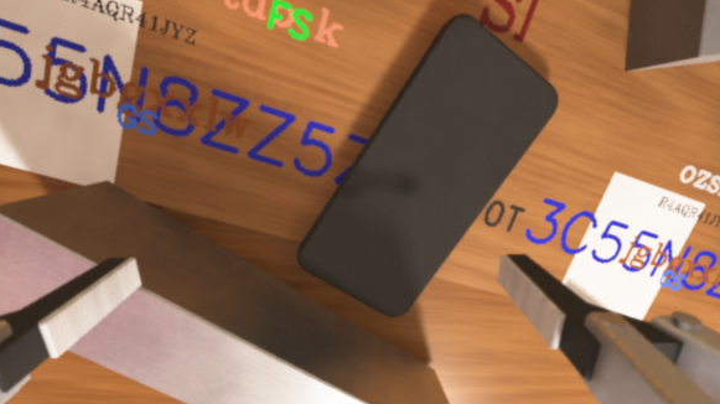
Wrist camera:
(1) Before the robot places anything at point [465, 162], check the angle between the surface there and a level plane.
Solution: ~0°
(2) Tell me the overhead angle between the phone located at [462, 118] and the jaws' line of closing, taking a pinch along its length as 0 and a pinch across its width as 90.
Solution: ~56°
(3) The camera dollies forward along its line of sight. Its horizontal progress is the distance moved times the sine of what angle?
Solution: ~13°
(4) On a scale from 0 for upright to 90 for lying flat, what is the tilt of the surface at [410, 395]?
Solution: ~0°
